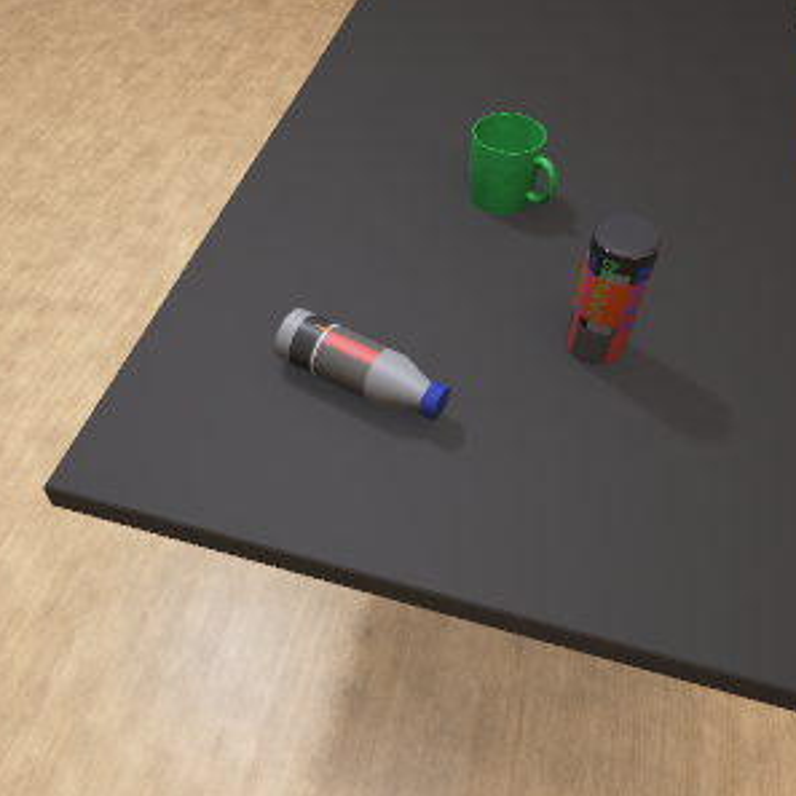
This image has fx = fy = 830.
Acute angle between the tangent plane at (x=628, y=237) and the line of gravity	88°
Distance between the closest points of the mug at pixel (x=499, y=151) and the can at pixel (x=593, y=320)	151 mm
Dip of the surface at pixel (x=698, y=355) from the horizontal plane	0°
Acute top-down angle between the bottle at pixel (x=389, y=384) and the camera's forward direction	63°
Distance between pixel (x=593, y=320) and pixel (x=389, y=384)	183 mm
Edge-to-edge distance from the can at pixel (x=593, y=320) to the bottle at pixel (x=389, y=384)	131 mm
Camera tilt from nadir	39°
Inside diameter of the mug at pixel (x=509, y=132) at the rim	71 mm
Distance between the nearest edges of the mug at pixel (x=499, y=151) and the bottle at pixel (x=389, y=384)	249 mm
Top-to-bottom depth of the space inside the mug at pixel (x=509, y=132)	75 mm
